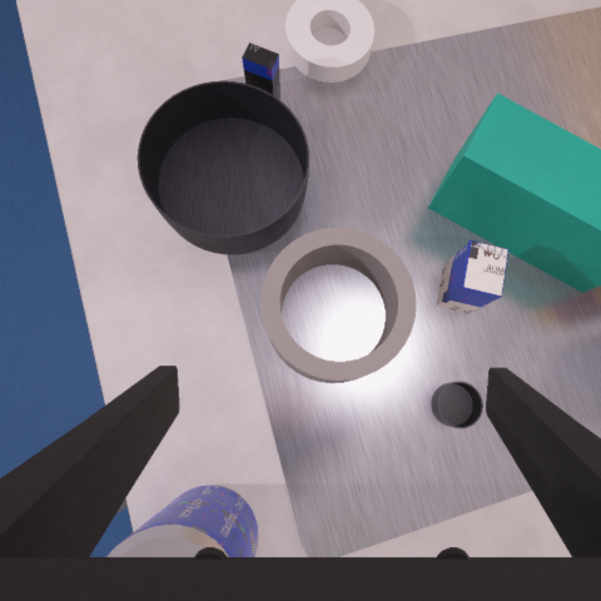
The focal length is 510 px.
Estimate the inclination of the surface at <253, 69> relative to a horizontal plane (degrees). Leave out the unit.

89

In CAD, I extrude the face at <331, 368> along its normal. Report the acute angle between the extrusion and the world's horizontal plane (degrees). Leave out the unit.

90

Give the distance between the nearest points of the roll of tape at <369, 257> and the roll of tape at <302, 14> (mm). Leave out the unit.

140

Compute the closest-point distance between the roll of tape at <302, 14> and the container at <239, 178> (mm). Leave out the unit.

55

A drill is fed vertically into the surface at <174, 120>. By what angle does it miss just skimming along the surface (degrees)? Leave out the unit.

2

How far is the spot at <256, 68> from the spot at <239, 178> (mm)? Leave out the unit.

77

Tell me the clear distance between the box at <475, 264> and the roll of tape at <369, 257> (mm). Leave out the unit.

27

